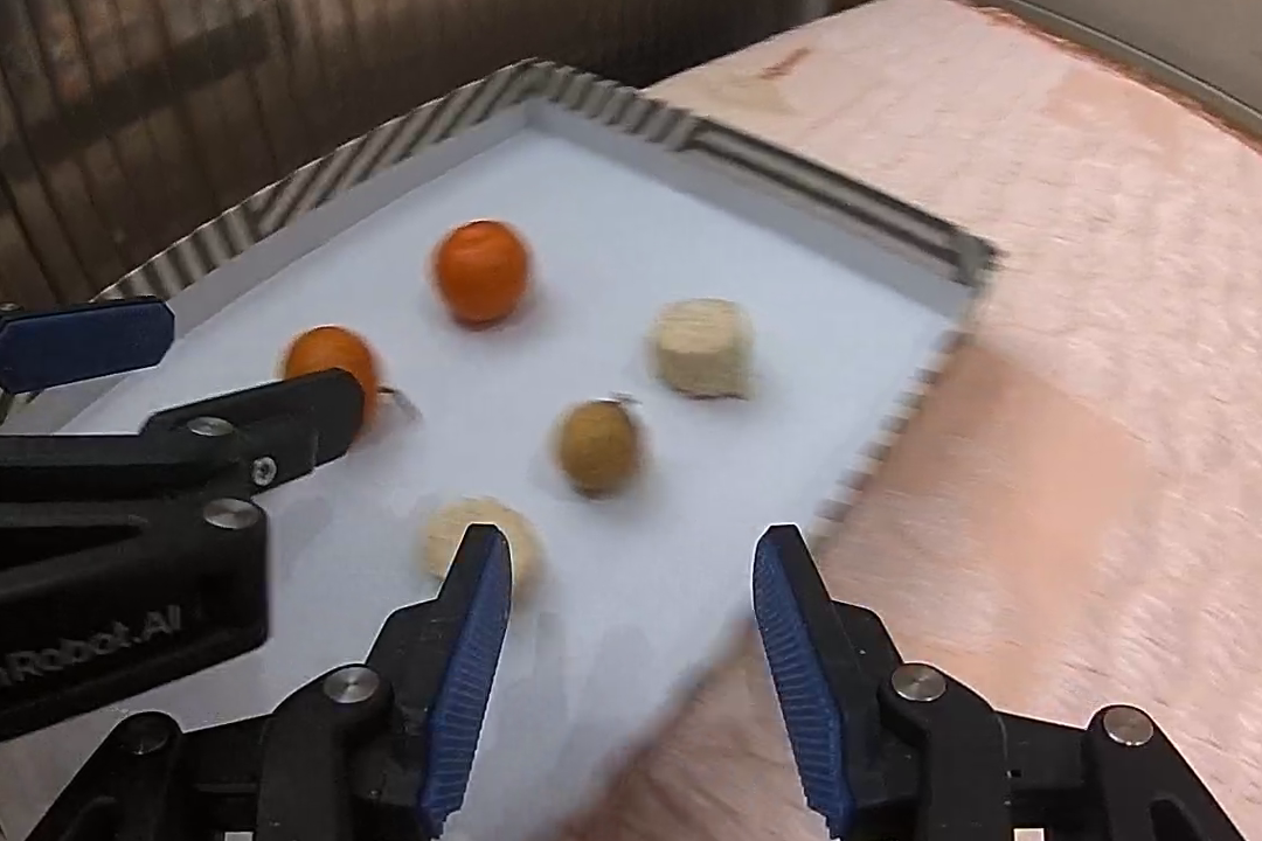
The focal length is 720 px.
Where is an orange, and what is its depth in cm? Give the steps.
Position in the image: (482, 265)
Opposite edges: (461, 227), (506, 316)
Span in pixels = sqrt((506 - 461)^2 + (316 - 227)^2) = 100 px
True span: about 3.2 cm
Depth = focal length * true span / span in pixels = 720 * 3.2 / 100 = 23.0 cm
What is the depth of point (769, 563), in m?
0.11
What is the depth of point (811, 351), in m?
0.23
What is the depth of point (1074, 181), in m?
0.32
